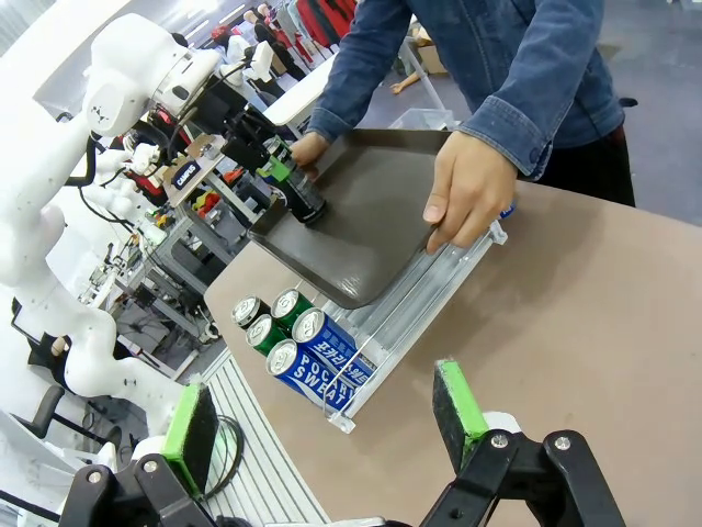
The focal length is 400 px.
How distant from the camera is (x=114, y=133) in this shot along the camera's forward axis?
46.8 centimetres

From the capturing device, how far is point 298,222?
2.196ft

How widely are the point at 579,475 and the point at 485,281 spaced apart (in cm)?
51.1

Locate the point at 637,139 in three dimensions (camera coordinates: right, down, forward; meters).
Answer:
(1.500, -0.694, 1.624)

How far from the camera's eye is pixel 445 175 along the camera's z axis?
0.40 m

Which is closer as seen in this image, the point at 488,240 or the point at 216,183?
the point at 488,240

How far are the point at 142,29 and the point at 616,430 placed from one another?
74.7 cm

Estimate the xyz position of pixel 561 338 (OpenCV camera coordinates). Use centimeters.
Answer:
(25.8, 8.2, 44.1)

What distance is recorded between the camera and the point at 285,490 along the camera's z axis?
695 mm

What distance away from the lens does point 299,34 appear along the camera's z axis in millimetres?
4064

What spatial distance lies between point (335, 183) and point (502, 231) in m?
0.29

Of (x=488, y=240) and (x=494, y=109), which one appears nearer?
(x=494, y=109)

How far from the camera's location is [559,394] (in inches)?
15.70

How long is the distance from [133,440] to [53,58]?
12.016 feet

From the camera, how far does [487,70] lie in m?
0.63

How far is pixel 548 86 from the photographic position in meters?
0.38

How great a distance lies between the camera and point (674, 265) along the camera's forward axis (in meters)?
0.39

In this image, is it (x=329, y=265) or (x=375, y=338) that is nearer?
(x=329, y=265)

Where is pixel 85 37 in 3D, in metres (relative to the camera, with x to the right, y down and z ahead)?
(-2.730, -2.397, 2.893)

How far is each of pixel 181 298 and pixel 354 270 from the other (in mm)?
2844

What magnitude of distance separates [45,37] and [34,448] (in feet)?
13.11

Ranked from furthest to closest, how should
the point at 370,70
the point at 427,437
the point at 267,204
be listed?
the point at 267,204 → the point at 370,70 → the point at 427,437

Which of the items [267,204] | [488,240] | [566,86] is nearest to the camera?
[566,86]
